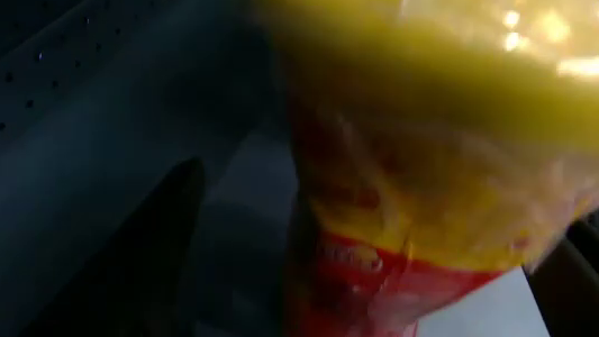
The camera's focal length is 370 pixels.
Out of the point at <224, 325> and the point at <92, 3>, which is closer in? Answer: point at <224, 325>
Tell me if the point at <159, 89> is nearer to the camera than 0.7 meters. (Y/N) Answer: Y
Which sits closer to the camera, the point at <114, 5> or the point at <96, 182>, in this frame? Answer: point at <96, 182>
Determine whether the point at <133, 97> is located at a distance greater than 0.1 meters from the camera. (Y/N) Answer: Y
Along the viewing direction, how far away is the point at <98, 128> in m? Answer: 0.293
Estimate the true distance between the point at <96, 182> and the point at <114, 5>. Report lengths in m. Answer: 0.173
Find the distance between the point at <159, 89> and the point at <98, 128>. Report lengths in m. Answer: 0.058
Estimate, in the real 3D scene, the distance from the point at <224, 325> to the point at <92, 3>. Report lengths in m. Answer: 0.279
